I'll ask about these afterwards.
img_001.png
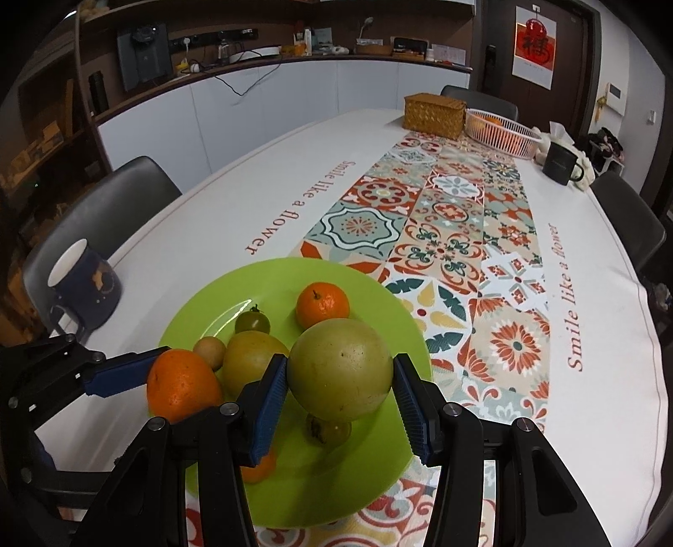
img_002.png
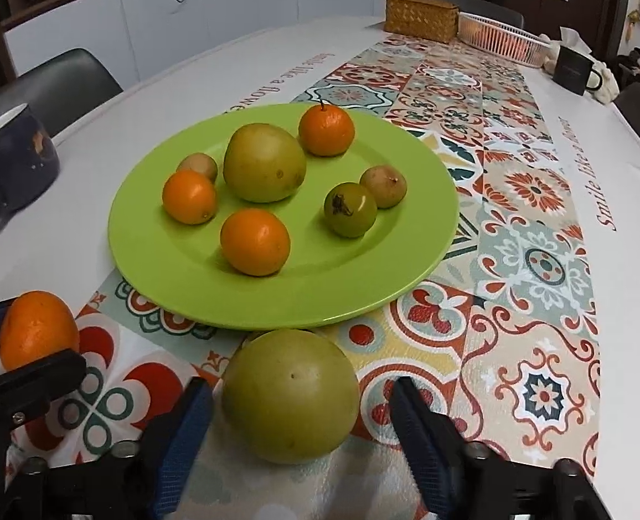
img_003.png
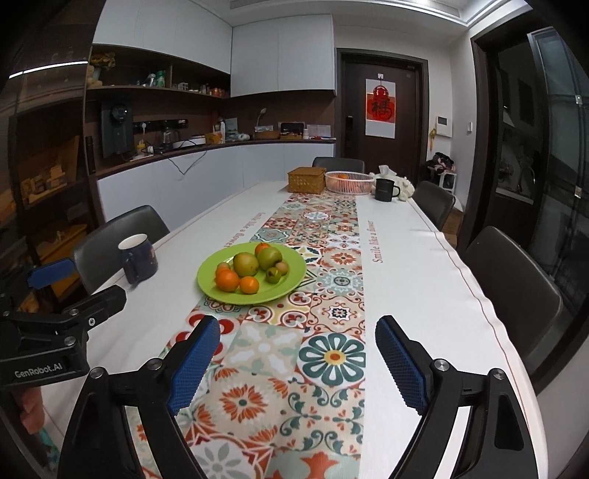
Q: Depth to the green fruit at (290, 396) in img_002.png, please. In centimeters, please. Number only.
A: 9.7
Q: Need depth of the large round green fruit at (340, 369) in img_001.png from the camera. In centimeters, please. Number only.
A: 9.8
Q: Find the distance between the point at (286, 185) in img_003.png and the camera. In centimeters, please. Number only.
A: 121.1
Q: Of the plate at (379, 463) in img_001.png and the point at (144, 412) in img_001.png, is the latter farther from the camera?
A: Yes
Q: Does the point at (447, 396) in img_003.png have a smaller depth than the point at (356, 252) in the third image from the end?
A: Yes
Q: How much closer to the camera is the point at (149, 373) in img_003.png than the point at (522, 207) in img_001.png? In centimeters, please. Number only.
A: 28.6
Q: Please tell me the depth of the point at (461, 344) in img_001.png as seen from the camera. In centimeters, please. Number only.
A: 20.1
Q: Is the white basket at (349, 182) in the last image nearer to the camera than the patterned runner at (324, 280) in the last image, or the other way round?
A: patterned runner
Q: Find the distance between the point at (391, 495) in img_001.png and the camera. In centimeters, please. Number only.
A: 13.0
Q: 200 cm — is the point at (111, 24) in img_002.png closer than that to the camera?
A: Yes
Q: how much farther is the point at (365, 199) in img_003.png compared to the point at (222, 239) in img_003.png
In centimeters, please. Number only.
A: 36.1
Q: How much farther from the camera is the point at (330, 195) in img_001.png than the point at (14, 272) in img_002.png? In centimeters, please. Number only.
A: 17.2
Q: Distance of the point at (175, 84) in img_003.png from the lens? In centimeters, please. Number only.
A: 133.7
